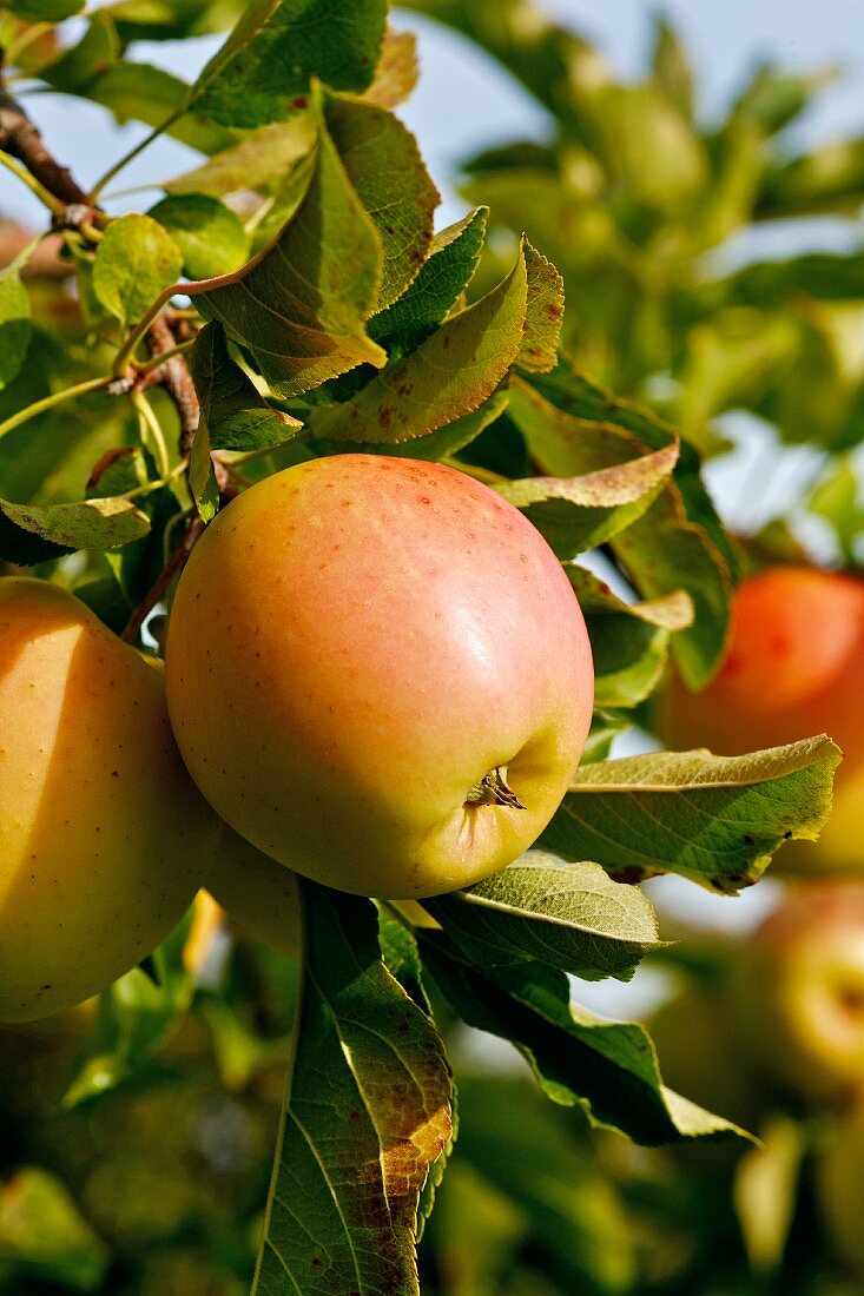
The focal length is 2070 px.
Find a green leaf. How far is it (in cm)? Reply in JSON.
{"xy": [663, 527], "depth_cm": 43.6}
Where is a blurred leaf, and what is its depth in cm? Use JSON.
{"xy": [568, 1045], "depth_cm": 39.8}
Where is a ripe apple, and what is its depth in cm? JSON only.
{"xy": [381, 673], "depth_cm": 32.0}
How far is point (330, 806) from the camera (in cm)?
32.1
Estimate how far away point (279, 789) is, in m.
0.322
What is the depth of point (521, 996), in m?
0.392
